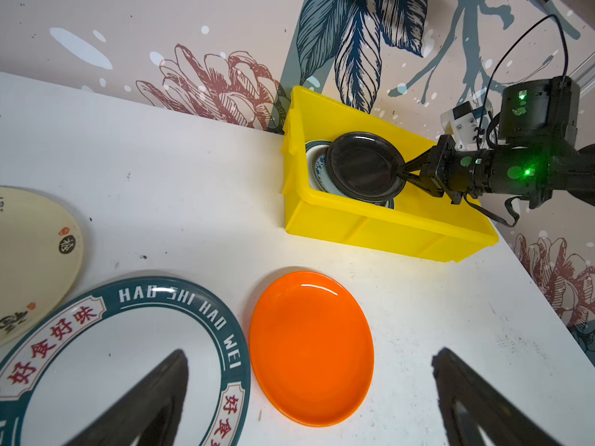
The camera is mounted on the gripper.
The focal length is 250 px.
Depth-wise, along the approach, the cream plate near (17, 236) lies in front of the fingers by fourteen centimetres.
With respect to the gripper tips, the lateral displacement of the cream plate near (17, 236) is twenty-seven centimetres left.
Taken left-right from the claw, the yellow plastic bin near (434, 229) is located eighteen centimetres right.
Moving straight along its axis, the tool tip reaches the level of the yellow plastic bin after twenty-six centimetres.
Measured from the fingertips, the orange plate near (309, 332) is twenty-two centimetres away.
